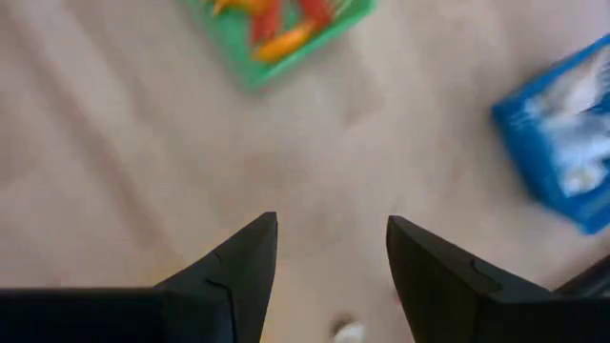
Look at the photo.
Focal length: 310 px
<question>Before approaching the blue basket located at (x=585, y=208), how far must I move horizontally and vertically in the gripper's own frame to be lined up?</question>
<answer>26.1 centimetres right, 8.2 centimetres down</answer>
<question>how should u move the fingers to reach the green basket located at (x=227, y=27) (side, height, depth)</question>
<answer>7.8 centimetres left, 8.0 centimetres up, 18.9 centimetres forward</answer>
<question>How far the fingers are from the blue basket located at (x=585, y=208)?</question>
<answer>around 32.4 centimetres</answer>
